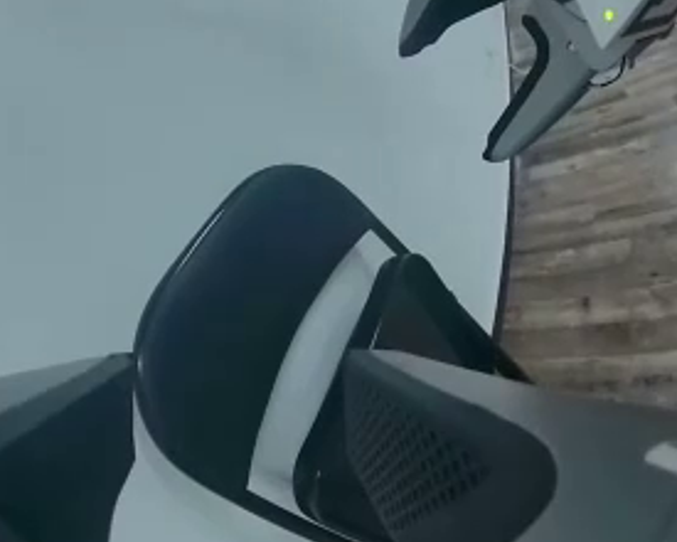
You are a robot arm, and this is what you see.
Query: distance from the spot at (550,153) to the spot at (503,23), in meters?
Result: 1.597 m
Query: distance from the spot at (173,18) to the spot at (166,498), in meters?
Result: 0.619 m
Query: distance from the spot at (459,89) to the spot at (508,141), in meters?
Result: 1.207 m
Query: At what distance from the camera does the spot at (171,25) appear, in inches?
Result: 16.0 in
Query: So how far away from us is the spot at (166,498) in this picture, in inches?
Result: 14.8 in
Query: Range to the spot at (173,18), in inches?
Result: 16.0 in
